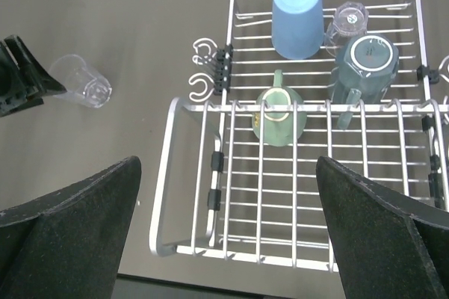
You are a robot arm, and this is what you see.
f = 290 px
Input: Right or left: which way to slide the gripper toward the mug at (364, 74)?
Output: right
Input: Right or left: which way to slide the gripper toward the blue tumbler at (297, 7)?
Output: right
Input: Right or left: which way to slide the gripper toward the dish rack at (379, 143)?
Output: right
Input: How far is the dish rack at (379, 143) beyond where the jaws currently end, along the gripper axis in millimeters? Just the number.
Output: 189
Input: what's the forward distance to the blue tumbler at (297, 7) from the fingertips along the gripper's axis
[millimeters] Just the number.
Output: 264
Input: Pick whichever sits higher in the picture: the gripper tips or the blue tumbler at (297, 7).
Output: the blue tumbler at (297, 7)
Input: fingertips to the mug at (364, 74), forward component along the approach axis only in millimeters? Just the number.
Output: 185
